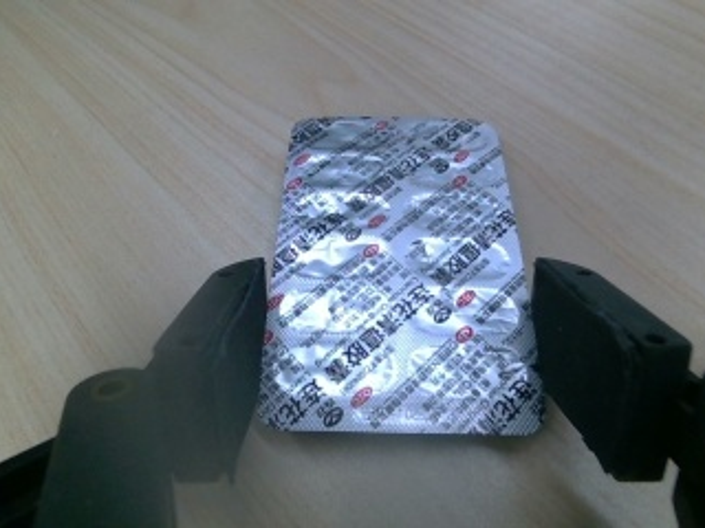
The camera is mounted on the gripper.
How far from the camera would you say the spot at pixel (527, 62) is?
16.0 centimeters.
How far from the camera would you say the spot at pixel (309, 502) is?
9.6 centimeters.
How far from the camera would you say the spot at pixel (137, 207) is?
13.7 centimeters.
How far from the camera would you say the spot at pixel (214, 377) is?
6.6 centimeters.
